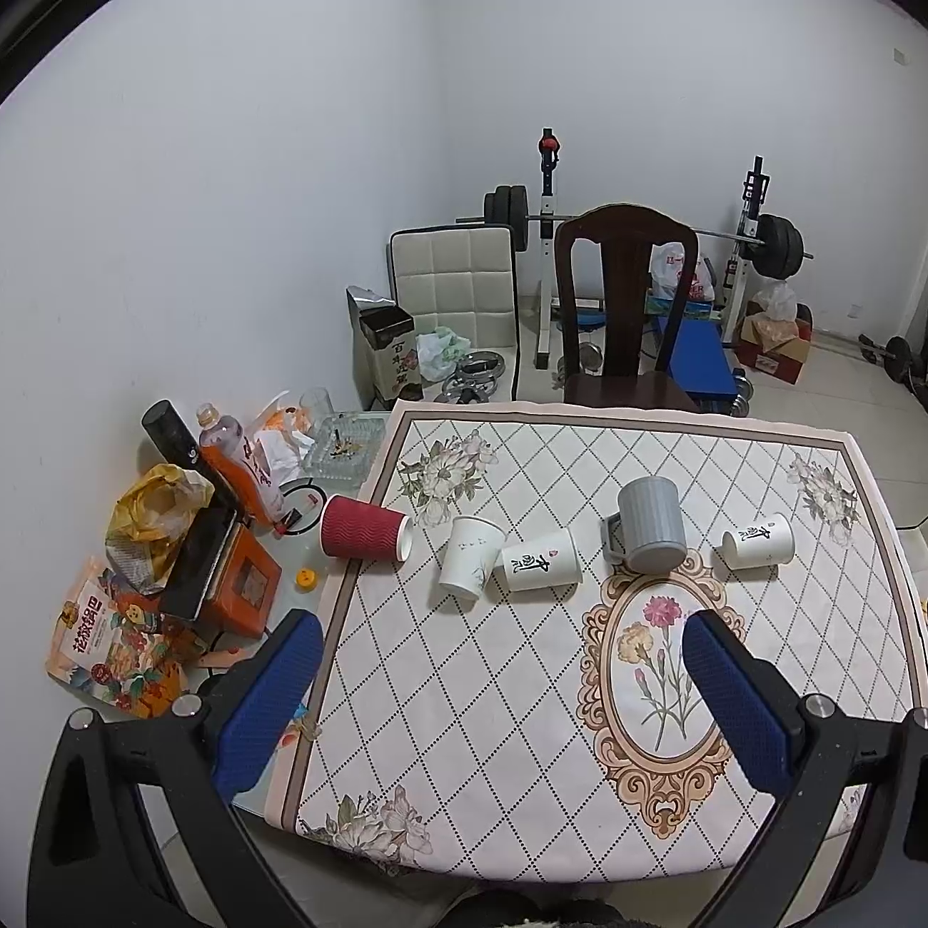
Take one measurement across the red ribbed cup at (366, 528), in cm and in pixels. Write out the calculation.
True span ≈ 7.1 cm
Endpoints: (363, 559), (369, 504)
Apparent span = √((369 - 363)² + (559 - 504)²) = 55 px
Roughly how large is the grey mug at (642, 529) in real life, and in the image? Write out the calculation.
True span ≈ 11.9 cm
Endpoints: (634, 479), (649, 573)
Apparent span = √((649 - 634)² + (573 - 479)²) = 95 px
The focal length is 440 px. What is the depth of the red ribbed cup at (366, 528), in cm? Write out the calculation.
Depth = focal length · true span / apparent span = 440 · 7.1 / 55 = 56.8 cm
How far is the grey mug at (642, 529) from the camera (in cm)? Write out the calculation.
Depth = focal length · true span / apparent span = 440 · 11.9 / 95 = 55.1 cm
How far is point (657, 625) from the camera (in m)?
0.491
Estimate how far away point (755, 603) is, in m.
0.493
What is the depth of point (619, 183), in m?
1.667
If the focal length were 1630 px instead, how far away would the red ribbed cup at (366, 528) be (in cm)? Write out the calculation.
Depth = focal length · true span / apparent span = 1630 · 7.1 / 55 = 210.4 cm
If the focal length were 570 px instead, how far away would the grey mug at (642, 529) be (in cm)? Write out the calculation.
Depth = focal length · true span / apparent span = 570 · 11.9 / 95 = 71.4 cm
